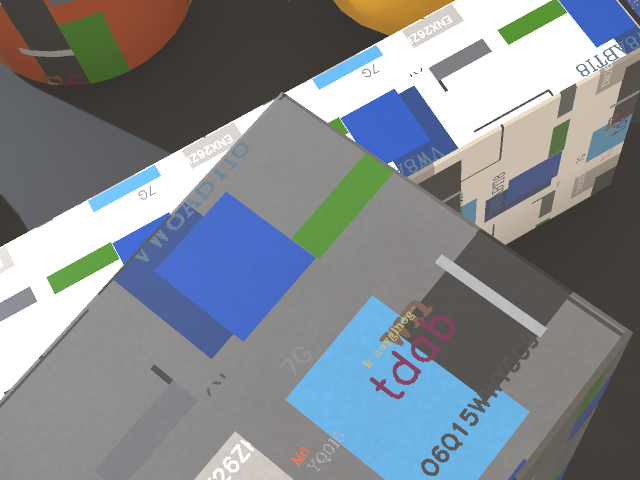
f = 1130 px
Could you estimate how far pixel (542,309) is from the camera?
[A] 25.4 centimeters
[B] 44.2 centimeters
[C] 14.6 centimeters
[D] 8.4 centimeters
C

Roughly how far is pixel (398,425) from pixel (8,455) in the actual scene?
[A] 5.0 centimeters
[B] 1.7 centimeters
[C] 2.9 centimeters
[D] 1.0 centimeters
A

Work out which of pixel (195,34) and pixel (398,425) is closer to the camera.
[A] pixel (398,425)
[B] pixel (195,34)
A

